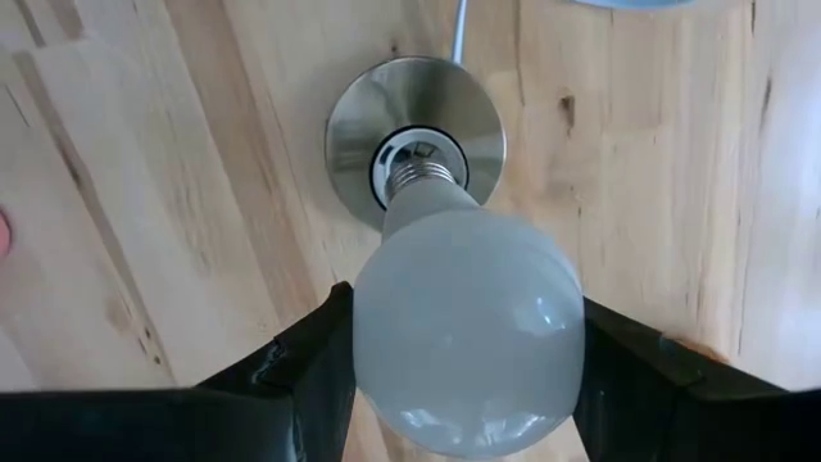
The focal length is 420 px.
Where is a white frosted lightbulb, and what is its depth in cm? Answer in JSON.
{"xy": [468, 308], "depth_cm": 8.2}
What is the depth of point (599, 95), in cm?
23.5
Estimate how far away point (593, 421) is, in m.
0.082
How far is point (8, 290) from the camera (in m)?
0.260
